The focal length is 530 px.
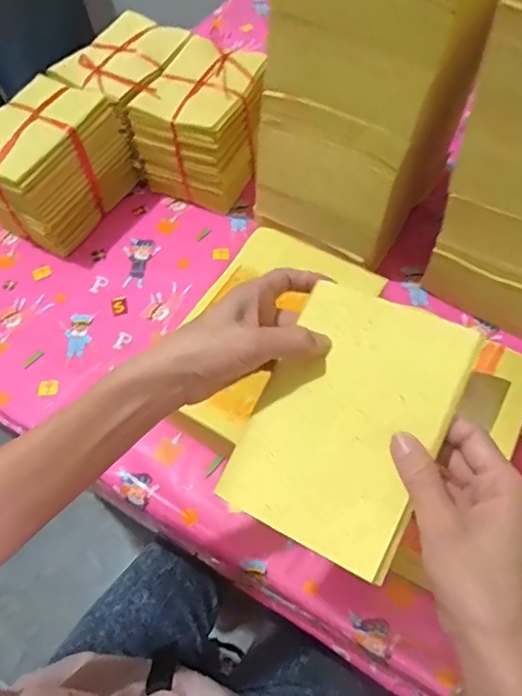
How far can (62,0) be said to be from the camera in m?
1.286

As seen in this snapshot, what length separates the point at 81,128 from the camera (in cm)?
60.3

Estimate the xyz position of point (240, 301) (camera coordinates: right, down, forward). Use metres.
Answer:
(-0.014, -0.030, 0.348)

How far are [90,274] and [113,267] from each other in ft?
0.094

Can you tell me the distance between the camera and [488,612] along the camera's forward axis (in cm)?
26.3

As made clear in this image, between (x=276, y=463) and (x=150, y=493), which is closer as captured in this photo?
(x=276, y=463)

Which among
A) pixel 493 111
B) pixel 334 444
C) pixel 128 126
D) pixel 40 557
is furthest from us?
pixel 40 557

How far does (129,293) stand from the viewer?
643 mm

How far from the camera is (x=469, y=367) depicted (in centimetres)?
31.9

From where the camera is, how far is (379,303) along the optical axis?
0.349 meters

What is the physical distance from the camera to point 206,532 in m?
0.491

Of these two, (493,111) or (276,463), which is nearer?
(276,463)

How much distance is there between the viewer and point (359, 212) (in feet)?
1.902

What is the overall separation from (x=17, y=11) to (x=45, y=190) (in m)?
0.919

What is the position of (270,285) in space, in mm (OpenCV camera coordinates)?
(7, -44, 371)

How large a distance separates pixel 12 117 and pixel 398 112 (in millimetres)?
432

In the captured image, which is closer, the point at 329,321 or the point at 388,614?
the point at 329,321

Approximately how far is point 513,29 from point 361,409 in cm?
28.0

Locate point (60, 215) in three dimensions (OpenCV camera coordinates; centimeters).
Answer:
(-23.9, -15.8, 63.4)

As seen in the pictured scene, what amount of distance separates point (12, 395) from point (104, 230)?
0.239 metres

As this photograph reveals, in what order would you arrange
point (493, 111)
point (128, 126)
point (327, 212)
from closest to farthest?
point (493, 111) < point (327, 212) < point (128, 126)

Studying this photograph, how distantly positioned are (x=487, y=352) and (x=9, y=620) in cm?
112.6

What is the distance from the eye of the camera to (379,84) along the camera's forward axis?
0.496 metres
